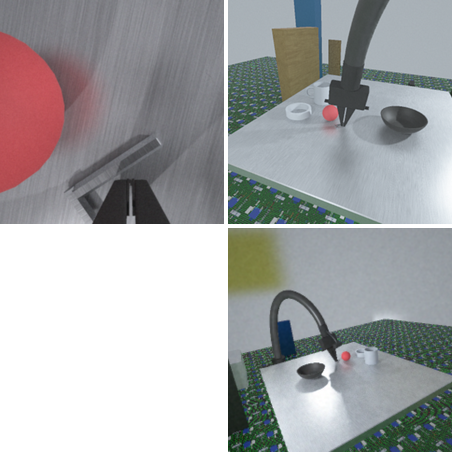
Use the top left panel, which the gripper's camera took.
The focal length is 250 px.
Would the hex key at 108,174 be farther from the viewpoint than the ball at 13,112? yes
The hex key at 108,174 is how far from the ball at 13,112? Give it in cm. 5.3 centimetres
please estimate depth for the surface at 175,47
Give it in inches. 4.0 inches
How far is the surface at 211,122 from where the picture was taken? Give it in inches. 4.0 inches
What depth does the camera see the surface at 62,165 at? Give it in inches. 4.5 inches
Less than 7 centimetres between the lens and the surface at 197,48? no
